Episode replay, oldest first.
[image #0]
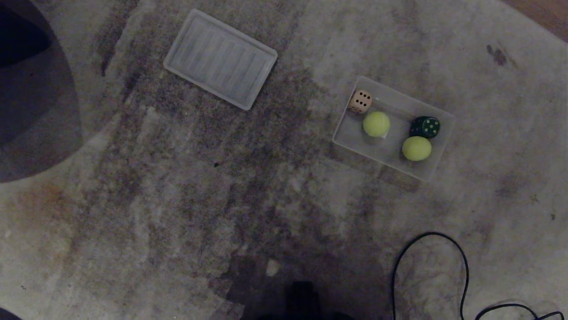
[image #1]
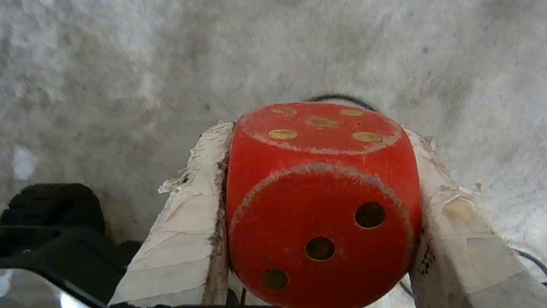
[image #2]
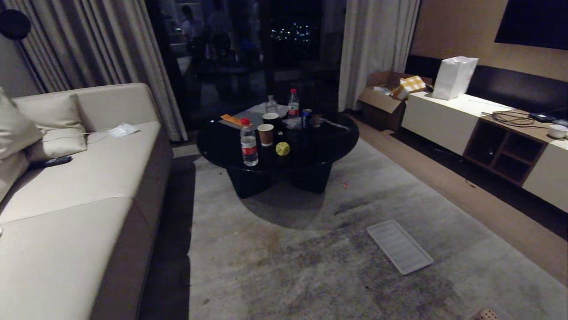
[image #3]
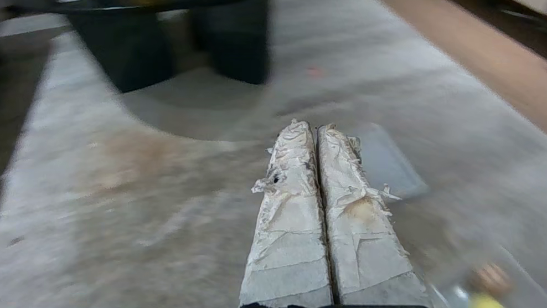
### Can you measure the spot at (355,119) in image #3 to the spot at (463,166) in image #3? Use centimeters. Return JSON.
{"result_cm": 33.1}

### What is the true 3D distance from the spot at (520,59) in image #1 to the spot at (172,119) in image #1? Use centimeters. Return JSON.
{"result_cm": 46.8}

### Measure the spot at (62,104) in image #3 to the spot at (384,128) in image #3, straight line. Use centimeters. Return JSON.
{"result_cm": 111.2}

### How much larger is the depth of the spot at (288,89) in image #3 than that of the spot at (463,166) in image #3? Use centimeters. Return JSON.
{"result_cm": 31.0}

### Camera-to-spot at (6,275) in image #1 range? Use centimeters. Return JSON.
{"result_cm": 28.2}

